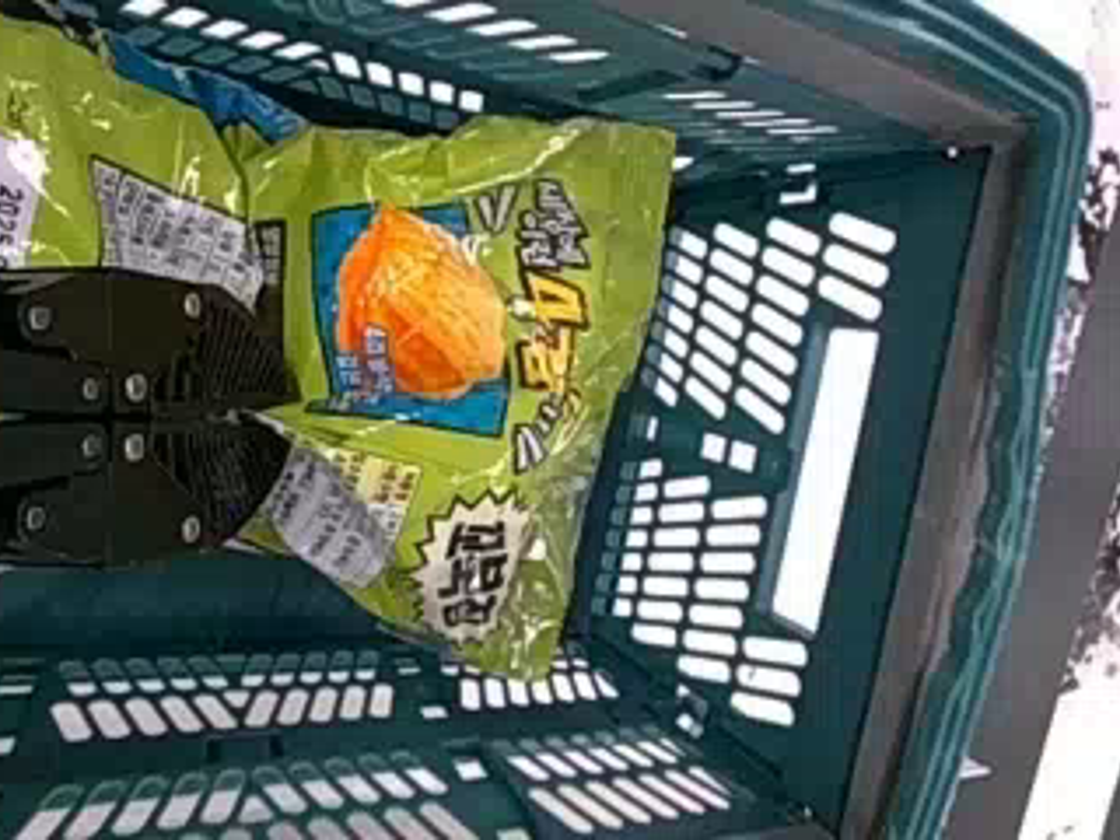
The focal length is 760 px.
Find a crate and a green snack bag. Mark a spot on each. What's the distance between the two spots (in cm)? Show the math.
Crate: at (183, 701), depth ≈ 24.4 cm
Green snack bag: at (463, 250), depth ≈ 22.2 cm
Gap in the image plane ≈ 16.9 cm
Depth gap = 24.4 - 22.2 = 2.2 cm
Straight-line distance = √(gap in the image plane² + depth gap²) = √(16.9² + 2.2²) = 17.0 cm
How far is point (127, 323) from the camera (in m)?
0.158
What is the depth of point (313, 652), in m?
0.289
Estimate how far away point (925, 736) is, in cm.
19.6
